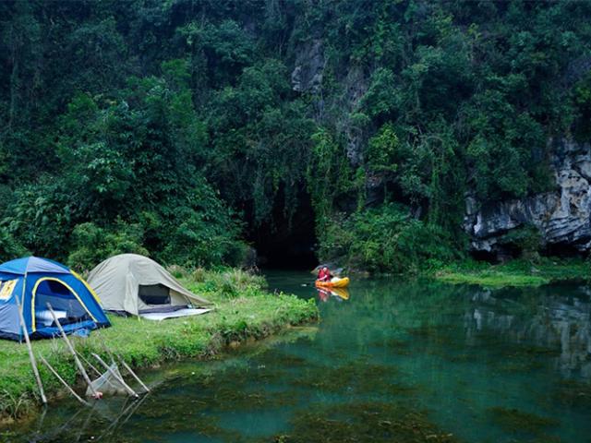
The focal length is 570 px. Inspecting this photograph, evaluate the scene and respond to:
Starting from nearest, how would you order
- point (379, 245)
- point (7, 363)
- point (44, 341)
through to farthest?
point (7, 363)
point (44, 341)
point (379, 245)

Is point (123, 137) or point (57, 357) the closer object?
point (57, 357)

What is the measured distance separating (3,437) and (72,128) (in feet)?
65.5

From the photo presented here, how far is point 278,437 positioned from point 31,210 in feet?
53.5

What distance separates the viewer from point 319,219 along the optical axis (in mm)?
26995

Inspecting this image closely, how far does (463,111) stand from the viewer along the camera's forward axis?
26786 mm

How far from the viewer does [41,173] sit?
25.2m

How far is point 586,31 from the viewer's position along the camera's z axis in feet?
88.9

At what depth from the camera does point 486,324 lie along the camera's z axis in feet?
45.3

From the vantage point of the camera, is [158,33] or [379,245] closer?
[379,245]

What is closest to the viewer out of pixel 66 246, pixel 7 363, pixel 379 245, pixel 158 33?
pixel 7 363

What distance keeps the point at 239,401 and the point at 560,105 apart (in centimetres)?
2402

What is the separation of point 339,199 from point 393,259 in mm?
4378

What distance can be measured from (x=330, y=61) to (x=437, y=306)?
16378 mm

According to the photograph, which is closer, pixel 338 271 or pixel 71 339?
pixel 71 339

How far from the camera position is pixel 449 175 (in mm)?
26737

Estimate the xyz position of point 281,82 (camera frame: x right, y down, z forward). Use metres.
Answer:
(-0.72, -6.96, 28.68)

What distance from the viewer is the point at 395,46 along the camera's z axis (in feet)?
89.6

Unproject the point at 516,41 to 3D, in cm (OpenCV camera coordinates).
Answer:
(1005, -821, 2633)

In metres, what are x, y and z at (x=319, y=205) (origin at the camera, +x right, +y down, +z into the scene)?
(1.15, -0.76, 26.96)

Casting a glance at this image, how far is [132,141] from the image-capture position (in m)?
20.5

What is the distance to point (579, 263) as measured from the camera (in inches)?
1096

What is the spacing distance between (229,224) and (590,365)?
15631 mm
